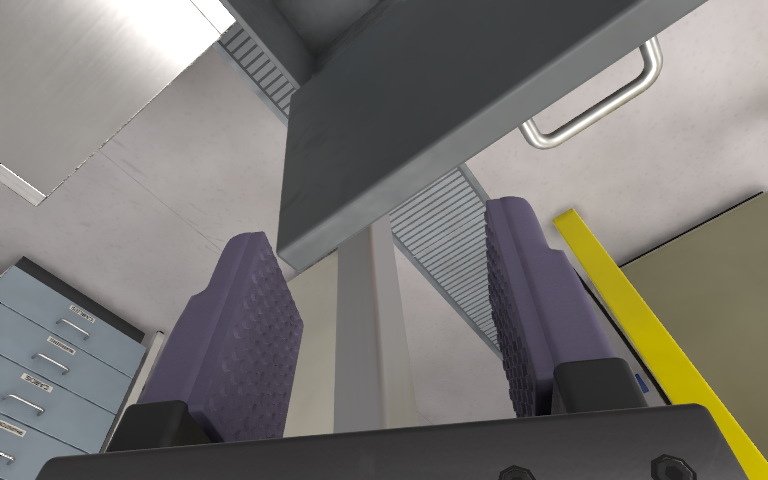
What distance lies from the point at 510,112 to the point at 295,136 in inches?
8.94

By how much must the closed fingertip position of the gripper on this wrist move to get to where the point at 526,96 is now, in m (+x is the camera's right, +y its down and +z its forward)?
(0.081, -0.090, 0.136)

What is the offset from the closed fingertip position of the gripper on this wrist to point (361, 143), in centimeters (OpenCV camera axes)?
(-1.6, -7.8, 20.9)

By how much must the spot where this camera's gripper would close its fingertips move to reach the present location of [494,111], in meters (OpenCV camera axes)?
(0.063, -0.082, 0.139)

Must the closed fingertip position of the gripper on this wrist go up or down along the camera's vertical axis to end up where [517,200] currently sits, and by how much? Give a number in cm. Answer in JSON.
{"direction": "up", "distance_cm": 1.8}

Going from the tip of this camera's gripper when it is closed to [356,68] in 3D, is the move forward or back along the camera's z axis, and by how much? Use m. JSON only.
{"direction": "forward", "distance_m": 0.317}

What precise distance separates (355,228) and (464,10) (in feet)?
0.668

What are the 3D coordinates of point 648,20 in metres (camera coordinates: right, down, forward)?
(0.140, -0.116, 0.248)

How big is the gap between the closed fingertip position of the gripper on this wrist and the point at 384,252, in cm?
58.9

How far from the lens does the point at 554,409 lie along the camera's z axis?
3.08 inches

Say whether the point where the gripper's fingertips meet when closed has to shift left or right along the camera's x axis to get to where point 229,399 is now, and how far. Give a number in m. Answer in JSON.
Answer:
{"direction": "left", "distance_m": 0.030}

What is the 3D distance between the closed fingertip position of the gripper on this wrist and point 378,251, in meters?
0.569

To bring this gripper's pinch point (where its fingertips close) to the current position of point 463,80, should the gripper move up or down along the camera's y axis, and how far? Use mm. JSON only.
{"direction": "up", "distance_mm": 111}

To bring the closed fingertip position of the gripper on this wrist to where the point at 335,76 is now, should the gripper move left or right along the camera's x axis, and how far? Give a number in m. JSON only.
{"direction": "left", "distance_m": 0.049}

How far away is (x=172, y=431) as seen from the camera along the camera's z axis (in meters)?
0.078

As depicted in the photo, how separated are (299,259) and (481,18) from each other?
0.722ft

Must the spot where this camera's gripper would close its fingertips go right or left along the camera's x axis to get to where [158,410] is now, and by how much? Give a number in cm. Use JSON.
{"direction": "left", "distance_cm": 3.9}

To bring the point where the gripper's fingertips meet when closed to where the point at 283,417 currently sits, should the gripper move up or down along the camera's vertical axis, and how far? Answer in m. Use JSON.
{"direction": "down", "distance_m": 0.037}

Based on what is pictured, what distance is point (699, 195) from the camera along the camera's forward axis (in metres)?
2.010

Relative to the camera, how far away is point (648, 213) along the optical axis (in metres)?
2.047
